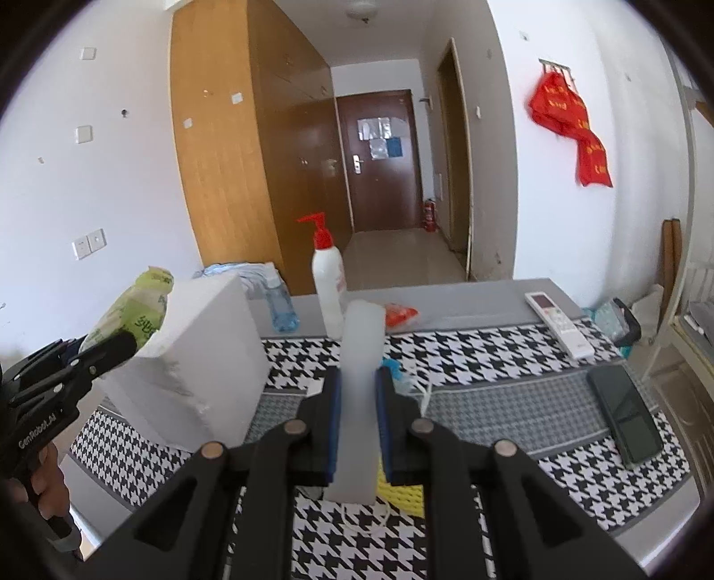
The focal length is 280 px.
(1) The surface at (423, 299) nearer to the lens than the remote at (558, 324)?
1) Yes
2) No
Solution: 2) No
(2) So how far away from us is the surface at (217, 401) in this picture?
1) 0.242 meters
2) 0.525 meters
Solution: 1) 0.242 meters
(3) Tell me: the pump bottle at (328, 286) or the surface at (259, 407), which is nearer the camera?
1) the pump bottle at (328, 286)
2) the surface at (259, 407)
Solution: 2) the surface at (259, 407)
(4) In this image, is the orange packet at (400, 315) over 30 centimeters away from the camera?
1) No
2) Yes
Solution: 2) Yes
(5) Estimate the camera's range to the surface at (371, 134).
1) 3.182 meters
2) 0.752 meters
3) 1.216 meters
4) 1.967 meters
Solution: 1) 3.182 meters
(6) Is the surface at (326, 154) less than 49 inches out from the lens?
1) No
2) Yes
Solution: 1) No
